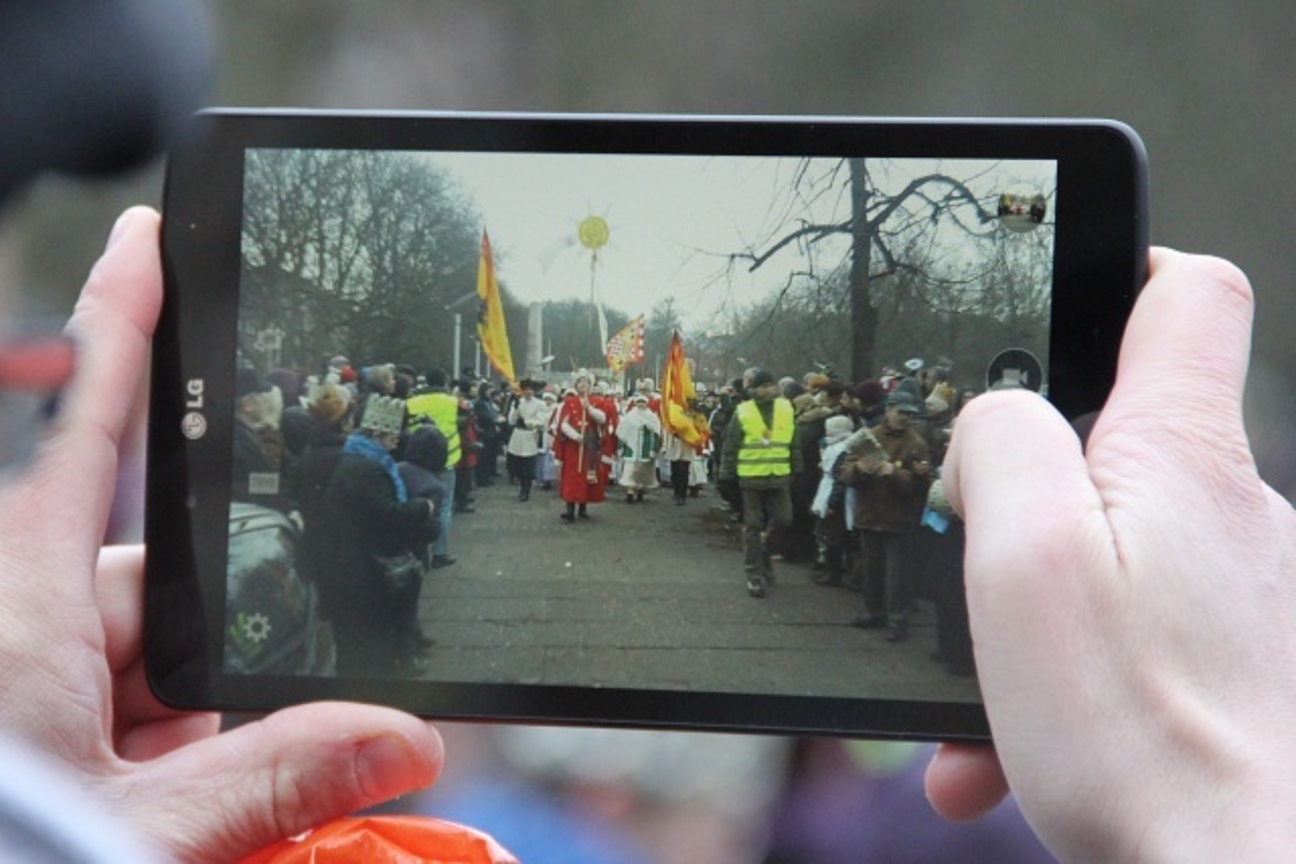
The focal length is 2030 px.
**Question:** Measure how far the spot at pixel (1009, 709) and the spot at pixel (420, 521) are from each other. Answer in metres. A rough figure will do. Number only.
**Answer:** 0.14

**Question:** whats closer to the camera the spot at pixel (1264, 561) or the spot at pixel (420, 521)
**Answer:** spot at pixel (1264, 561)

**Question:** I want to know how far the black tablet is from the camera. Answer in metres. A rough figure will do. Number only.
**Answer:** 0.44

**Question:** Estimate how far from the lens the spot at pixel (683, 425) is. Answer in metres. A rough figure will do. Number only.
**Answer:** 0.44

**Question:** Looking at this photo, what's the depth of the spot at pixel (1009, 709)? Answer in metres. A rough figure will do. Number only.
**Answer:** 0.37

